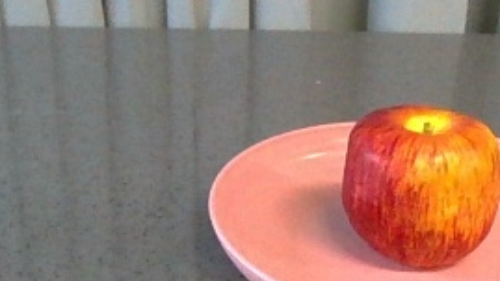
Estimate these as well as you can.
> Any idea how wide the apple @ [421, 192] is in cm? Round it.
6 centimetres
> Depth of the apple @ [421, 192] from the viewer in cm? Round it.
29 centimetres
